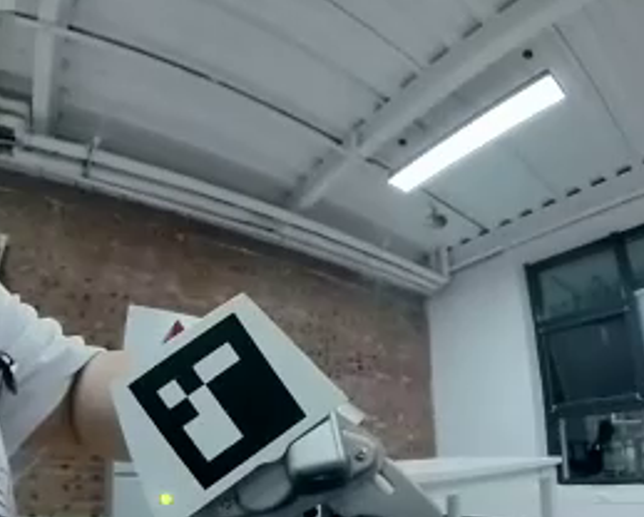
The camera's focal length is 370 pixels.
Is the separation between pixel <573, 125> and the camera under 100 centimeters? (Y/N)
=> N
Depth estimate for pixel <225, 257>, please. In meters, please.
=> 2.974 meters
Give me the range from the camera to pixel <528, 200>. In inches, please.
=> 120.7 inches
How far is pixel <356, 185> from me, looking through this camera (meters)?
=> 3.088 meters
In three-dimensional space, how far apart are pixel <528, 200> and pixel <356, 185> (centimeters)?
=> 149.5 centimeters
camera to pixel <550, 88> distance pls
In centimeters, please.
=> 177.3 centimeters
